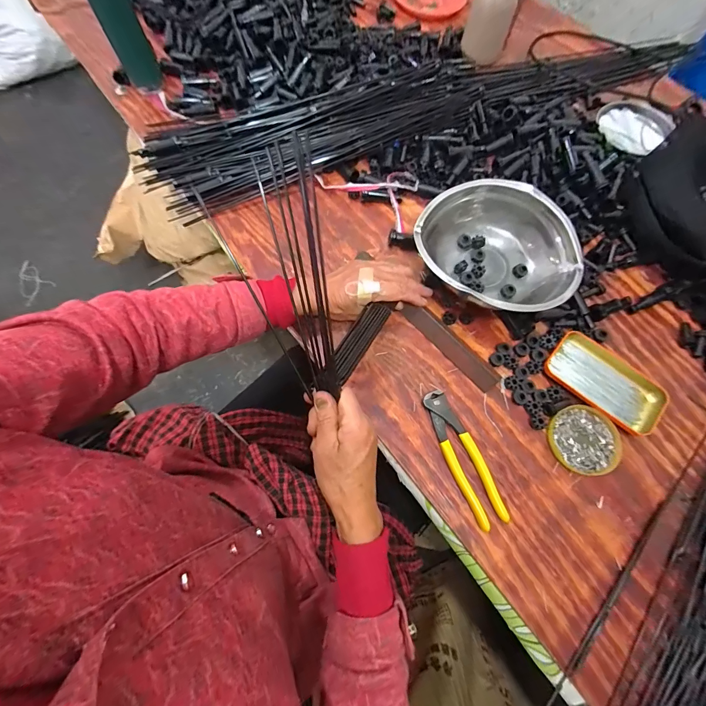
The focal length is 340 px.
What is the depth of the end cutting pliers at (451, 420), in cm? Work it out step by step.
Edges: (437, 389), (504, 523)
Real span across the view: about 18.1 cm
Span in pixels = sqrt((504 - 437)^2 + (523 - 389)^2) = 150 px
Depth = focal length * real span / span in pixels = 340 * 18.1 / 150 = 41.0 cm
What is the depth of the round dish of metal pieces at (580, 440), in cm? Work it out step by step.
Edges: (547, 441), (622, 441)
Real span across the view: about 9.3 cm
Span in pixels = 622 - 547 = 75 px
Depth = focal length * real span / span in pixels = 340 * 9.3 / 75 = 42.2 cm
